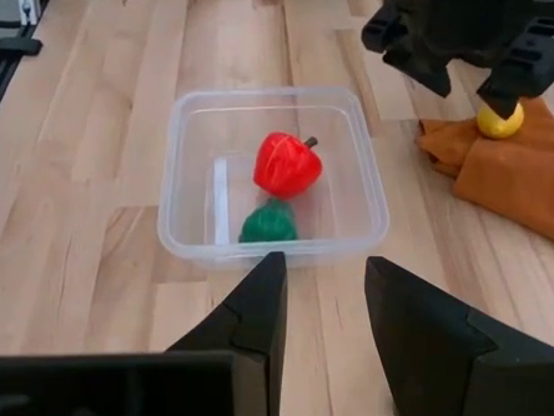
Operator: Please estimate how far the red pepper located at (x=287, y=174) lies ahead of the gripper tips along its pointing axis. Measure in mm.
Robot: ~245mm
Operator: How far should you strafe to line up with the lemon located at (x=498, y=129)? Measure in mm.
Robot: right 208mm
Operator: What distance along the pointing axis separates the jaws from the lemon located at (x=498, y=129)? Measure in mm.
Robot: ~317mm
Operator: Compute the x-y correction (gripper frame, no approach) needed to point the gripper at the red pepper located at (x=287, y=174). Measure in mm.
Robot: left 8mm, down 44mm
